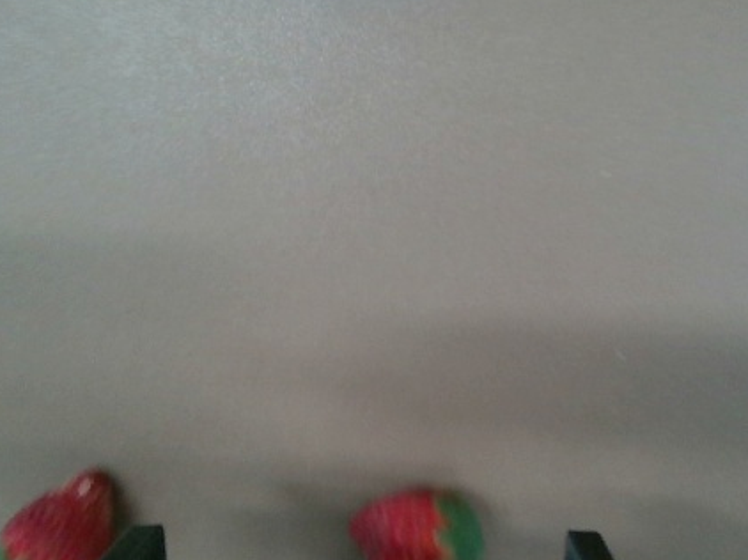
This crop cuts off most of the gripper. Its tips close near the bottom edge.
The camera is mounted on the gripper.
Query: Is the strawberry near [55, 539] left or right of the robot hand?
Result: left
